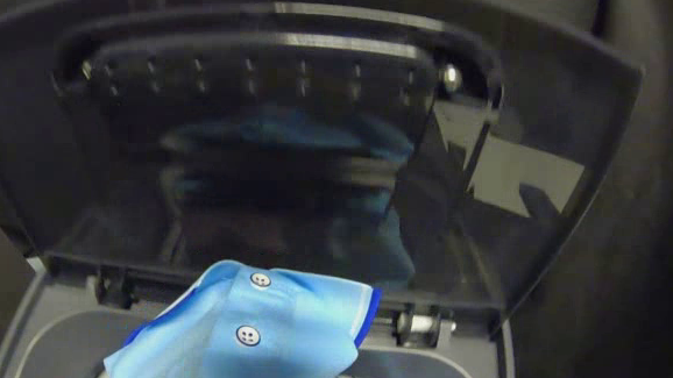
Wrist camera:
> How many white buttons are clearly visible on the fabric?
Two buttons
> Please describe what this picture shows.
A light blue piece of fabric with white buttons and darker blue trim appears in front of a raised, dark, glossy lid hinged to a grey appliance-like base.
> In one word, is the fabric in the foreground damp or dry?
Indeterminable
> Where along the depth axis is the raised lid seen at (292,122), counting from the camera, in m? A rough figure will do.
0.17 metres.
